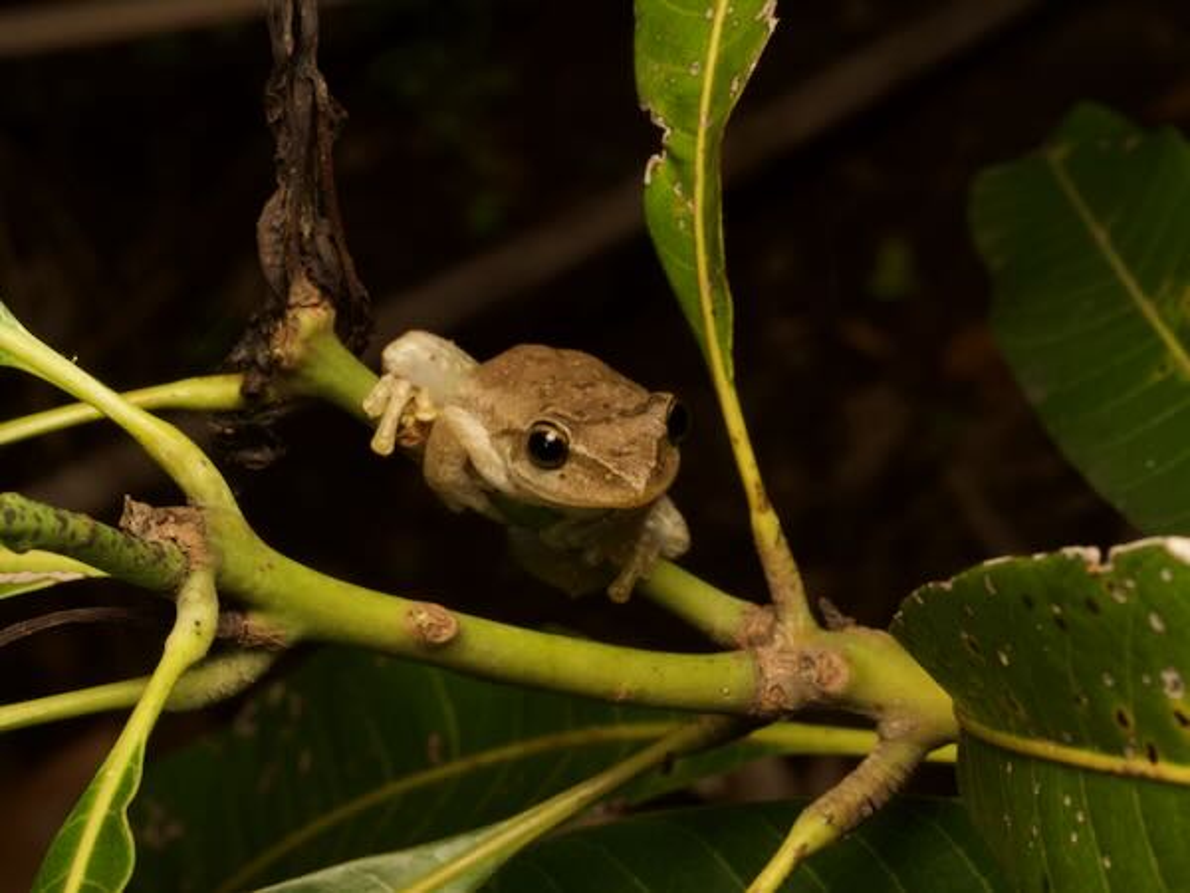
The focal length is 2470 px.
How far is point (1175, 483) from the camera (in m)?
0.232
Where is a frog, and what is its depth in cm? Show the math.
Position in the image: (542, 453)
Opposite edges: (383, 362), (689, 540)
Span in pixels = √((689 − 383)² + (540 − 362)²) = 354 px
Real span ≈ 3.2 cm
Distance from the camera = focal length × real span / span in pixels = 2470 × 3.2 / 354 = 22.3 cm
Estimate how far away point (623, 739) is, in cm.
23.6
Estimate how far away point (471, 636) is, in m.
0.183
